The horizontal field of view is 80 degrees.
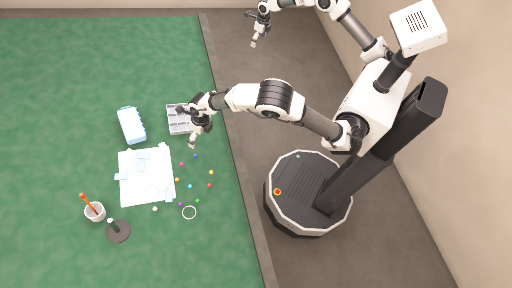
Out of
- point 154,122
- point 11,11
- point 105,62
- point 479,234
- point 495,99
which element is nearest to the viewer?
point 154,122

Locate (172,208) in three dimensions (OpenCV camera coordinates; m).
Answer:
(-0.341, 0.263, 1.245)

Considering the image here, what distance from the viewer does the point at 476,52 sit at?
5.678 ft

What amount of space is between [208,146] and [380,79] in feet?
2.569

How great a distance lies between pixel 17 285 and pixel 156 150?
66.3cm

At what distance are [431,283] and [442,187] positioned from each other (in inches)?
25.26

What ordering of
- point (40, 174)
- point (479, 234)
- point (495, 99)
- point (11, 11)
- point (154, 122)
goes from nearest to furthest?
point (40, 174), point (154, 122), point (495, 99), point (479, 234), point (11, 11)

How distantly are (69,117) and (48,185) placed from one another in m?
0.327

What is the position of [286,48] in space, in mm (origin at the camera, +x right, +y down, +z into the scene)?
(294, -922, 2940)

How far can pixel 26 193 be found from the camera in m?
1.171

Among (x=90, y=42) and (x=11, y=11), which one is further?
(x=11, y=11)

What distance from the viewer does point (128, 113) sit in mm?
1368

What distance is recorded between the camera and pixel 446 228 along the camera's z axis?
6.813 feet

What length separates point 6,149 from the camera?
4.076ft

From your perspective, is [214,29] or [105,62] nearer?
[105,62]

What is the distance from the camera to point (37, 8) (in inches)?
103.00

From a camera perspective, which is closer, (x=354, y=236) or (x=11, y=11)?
(x=354, y=236)

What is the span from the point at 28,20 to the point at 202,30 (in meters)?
0.903

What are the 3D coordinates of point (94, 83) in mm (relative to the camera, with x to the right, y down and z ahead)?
(-785, -294, 1481)

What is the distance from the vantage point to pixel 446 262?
211.3 centimetres

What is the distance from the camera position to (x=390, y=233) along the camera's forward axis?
2155 mm

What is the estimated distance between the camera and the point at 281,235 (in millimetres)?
2005

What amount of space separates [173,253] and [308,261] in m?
1.079
